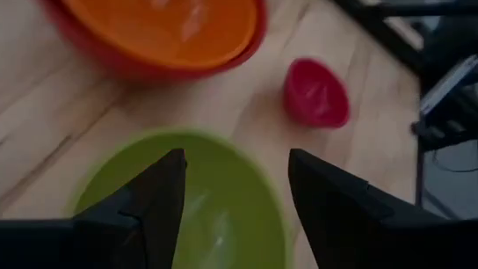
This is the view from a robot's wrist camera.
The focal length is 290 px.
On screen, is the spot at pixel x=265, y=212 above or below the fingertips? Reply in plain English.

In the image, the spot at pixel x=265, y=212 is below the fingertips.

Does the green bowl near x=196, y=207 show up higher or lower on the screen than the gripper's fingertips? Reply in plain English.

In the photo, the green bowl near x=196, y=207 appears lower than the gripper's fingertips.

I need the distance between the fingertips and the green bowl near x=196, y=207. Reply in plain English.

My estimate: 208 mm.

